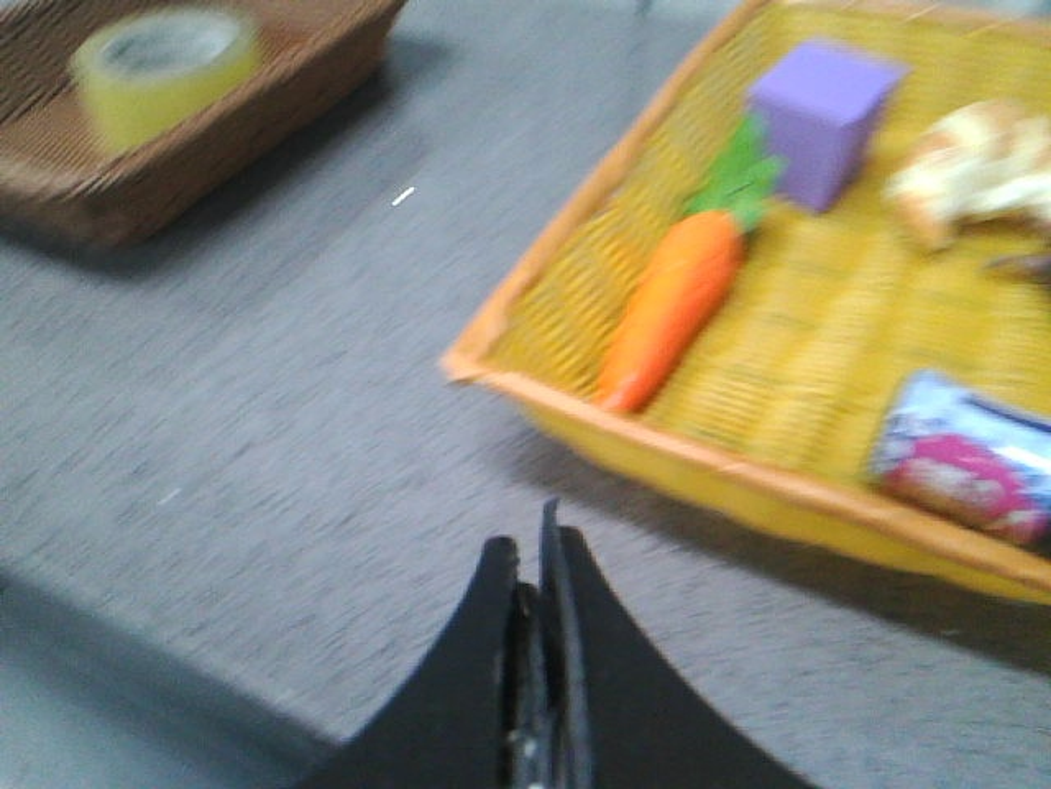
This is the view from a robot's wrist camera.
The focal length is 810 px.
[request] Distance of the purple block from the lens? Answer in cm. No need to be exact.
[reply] 43 cm.
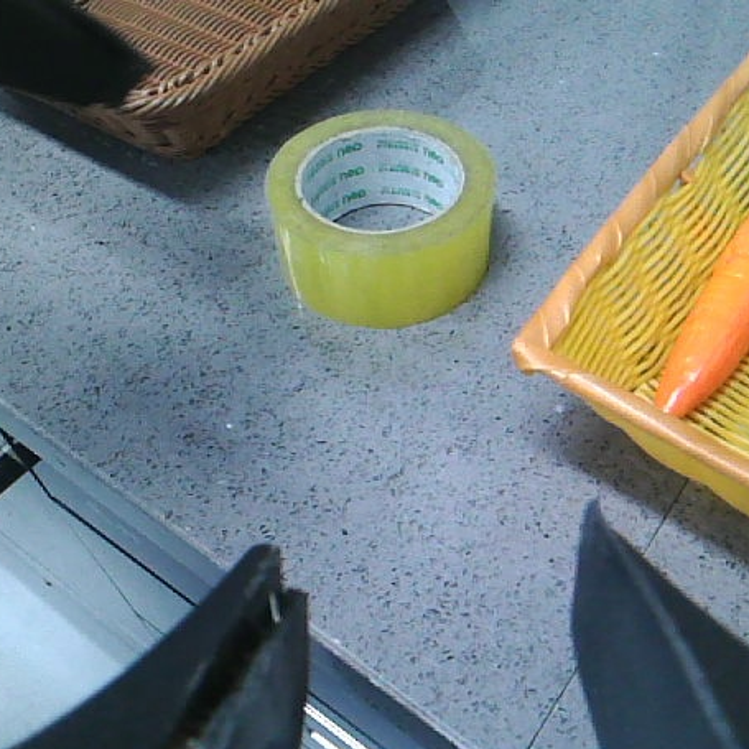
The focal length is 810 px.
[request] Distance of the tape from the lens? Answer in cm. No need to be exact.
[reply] 37 cm.
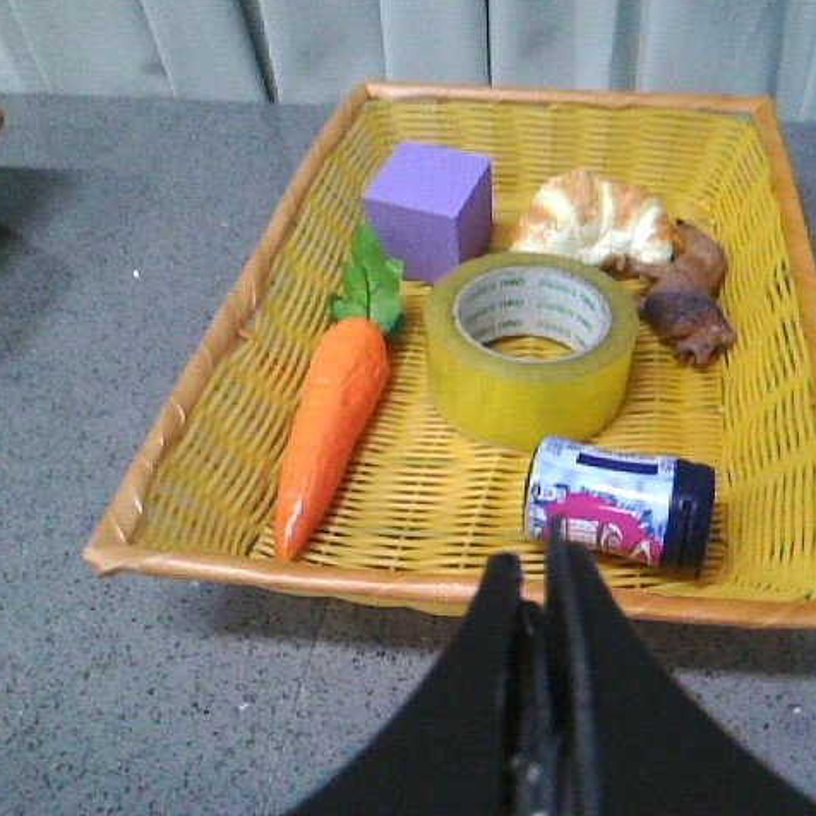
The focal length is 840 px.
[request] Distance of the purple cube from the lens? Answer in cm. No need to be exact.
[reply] 49 cm.
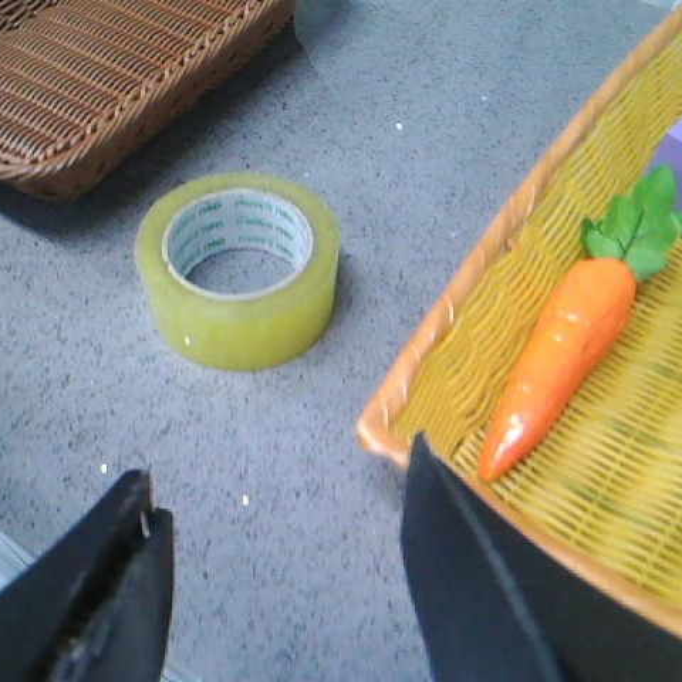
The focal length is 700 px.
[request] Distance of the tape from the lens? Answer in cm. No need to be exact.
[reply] 41 cm.
